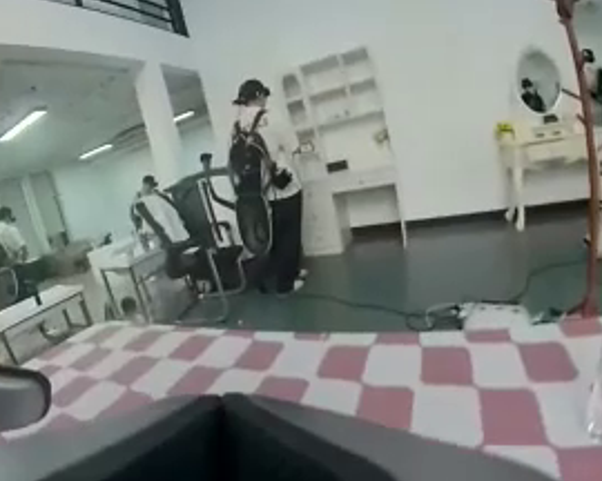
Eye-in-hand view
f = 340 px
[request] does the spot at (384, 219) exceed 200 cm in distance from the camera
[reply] Yes.
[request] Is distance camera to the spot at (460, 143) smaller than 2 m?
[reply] No.
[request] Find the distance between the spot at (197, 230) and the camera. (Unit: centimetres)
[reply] 273.5
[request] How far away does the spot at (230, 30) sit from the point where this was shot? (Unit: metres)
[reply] 3.489
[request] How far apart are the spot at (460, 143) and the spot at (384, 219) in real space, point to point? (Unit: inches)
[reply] 43.0
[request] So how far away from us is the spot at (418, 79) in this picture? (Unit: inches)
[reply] 125.0
